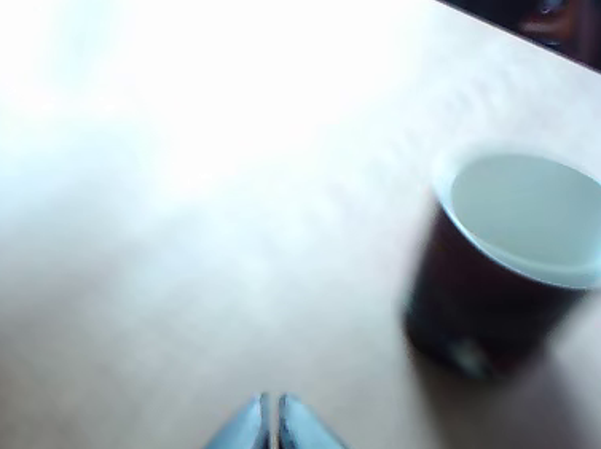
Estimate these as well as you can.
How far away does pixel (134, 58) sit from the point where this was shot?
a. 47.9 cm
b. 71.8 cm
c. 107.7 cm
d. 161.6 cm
a
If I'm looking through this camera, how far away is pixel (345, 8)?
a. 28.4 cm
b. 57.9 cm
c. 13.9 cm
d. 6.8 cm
b
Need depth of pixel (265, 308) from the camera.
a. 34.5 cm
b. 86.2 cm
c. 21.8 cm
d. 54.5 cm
a
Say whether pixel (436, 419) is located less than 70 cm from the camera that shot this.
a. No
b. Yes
b
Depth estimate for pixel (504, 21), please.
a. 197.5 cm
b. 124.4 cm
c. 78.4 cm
b
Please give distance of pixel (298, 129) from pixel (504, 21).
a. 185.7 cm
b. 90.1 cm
b
